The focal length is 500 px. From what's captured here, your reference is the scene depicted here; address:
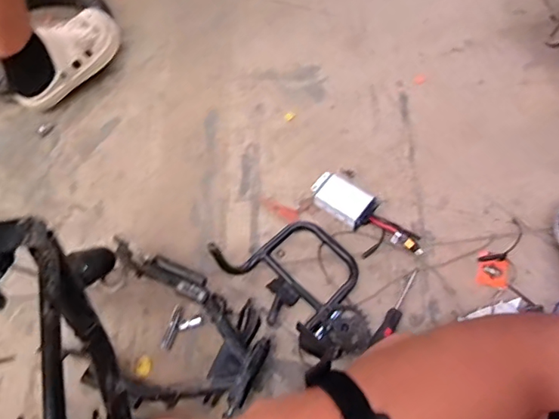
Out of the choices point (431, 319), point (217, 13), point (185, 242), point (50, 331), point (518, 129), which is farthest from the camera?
point (217, 13)

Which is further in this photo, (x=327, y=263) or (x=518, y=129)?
(x=518, y=129)

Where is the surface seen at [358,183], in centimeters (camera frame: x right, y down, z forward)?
(16.1, -5.3, 101.6)

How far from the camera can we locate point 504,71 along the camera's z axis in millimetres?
1155

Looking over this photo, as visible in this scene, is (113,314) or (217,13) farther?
(217,13)

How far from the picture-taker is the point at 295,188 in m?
1.015

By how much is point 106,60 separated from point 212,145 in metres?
0.317

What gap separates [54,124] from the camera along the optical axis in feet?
3.661

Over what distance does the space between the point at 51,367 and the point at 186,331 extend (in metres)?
0.423

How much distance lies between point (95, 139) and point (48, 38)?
0.709 ft

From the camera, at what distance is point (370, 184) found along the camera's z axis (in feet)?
3.330

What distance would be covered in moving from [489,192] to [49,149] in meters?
0.931

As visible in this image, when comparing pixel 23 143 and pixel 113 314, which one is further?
pixel 23 143

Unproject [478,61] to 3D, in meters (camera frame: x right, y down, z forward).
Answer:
(0.463, -0.343, 1.168)

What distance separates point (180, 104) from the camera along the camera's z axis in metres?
1.142

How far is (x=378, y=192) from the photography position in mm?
1009

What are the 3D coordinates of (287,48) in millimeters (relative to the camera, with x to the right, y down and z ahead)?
(19, -383, 1212)

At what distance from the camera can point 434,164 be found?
3.387 ft

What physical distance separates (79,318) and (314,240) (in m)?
0.483

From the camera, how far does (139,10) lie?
1236 mm

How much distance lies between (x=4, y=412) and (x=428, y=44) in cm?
115.2

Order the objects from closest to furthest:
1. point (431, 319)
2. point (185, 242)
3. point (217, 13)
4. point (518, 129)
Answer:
point (431, 319) → point (185, 242) → point (518, 129) → point (217, 13)

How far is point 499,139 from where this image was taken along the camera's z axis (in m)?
1.064
